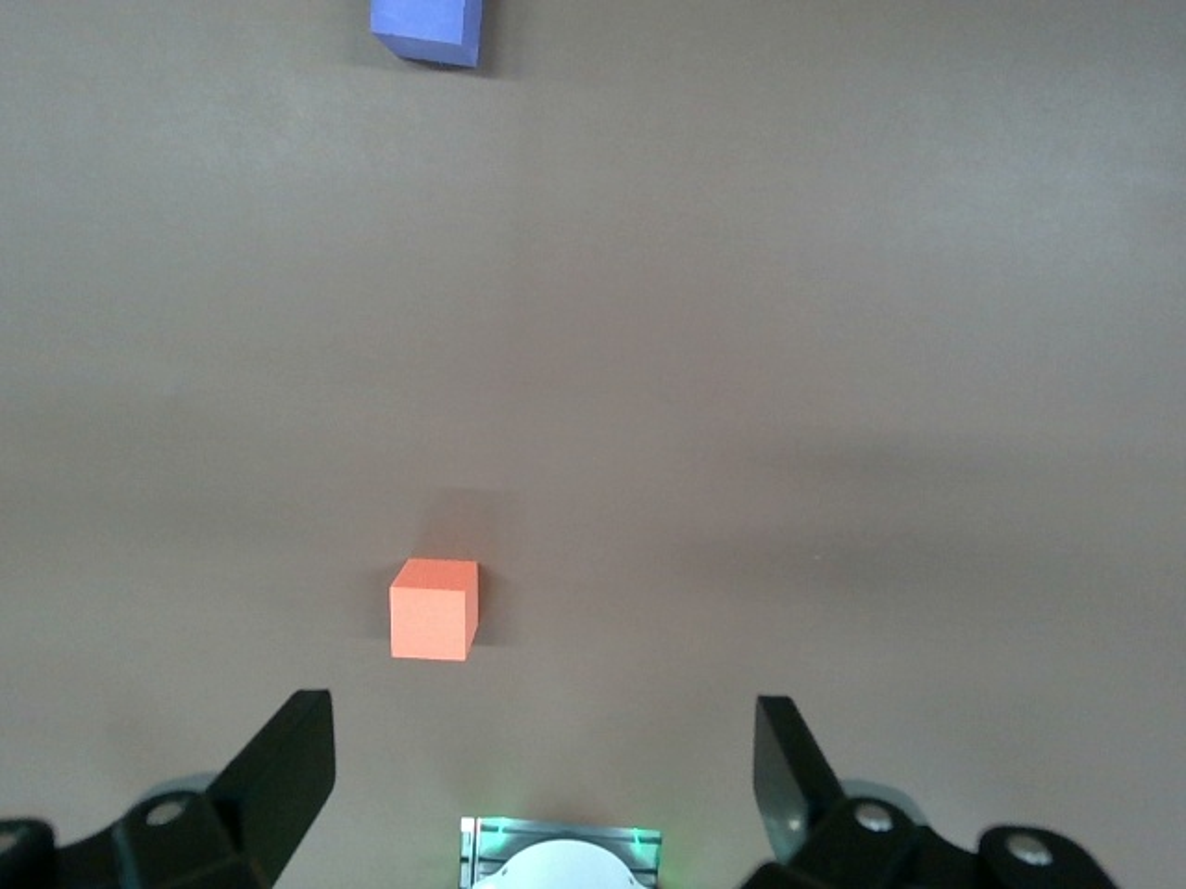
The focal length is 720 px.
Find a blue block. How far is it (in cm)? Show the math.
Position in the image: (417, 28)
Edge pixels: (375, 34), (479, 34)
Span in pixels = 479 − 375 = 104 px
Physical span ≈ 6.9 cm
Distance from the camera = focal length × physical span / span in pixels = 720 × 6.9 / 104 = 47.8 cm
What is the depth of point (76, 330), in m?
0.57
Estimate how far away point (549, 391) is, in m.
0.59
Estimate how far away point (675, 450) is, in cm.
59.9
